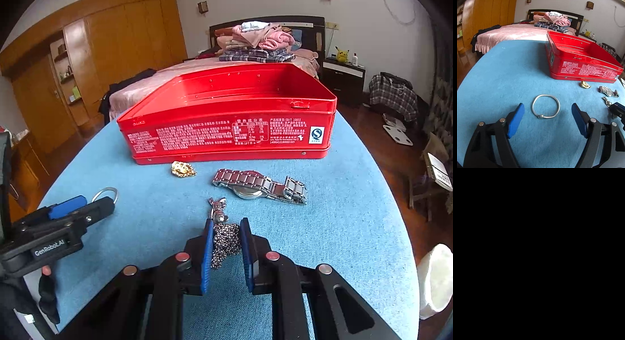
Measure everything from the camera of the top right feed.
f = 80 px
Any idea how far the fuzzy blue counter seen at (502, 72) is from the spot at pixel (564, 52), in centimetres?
14.6
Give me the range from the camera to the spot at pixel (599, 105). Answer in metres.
0.133
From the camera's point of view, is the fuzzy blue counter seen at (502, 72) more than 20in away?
No.
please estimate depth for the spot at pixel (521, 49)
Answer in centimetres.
27.2
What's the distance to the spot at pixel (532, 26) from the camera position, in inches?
50.6
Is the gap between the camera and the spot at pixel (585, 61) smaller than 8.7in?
Yes.
